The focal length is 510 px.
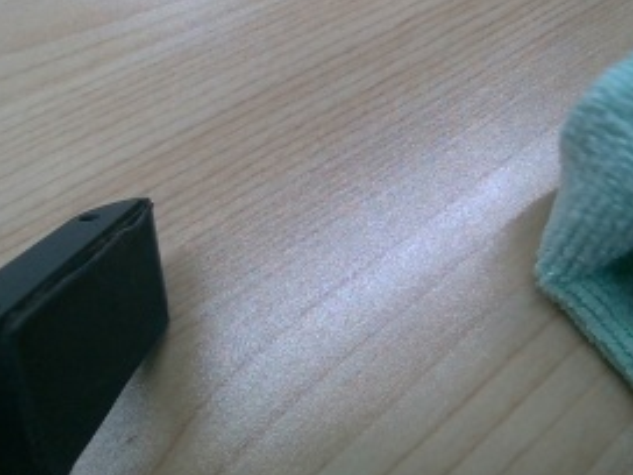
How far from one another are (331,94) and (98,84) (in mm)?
54

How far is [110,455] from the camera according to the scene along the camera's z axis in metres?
0.091

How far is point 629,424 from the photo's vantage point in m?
0.085

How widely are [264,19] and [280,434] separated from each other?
0.319 feet

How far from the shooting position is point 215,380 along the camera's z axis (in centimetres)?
9.4

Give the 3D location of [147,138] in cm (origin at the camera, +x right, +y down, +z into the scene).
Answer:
(-3.7, -2.2, 11.6)

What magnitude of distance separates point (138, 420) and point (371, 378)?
42 mm

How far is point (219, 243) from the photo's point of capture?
4.13 inches

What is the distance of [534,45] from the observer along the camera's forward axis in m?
0.120

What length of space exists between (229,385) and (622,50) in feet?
0.395

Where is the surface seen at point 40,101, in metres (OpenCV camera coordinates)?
(-0.063, -0.031, 0.122)

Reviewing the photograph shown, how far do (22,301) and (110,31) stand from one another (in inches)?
3.56

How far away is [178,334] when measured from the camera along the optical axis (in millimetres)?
98

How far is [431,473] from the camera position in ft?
0.280

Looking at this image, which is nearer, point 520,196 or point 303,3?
point 520,196

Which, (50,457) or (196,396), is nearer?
(50,457)

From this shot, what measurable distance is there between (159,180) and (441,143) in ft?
0.203

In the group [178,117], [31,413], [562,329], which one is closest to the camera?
[31,413]

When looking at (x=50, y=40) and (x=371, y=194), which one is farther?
(x=50, y=40)

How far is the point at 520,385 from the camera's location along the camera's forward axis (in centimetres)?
9.0

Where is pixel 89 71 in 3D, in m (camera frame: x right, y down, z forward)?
(-0.053, -0.039, 0.124)

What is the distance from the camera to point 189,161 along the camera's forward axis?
11.3 centimetres

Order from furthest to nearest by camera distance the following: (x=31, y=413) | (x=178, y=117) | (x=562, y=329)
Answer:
1. (x=178, y=117)
2. (x=562, y=329)
3. (x=31, y=413)
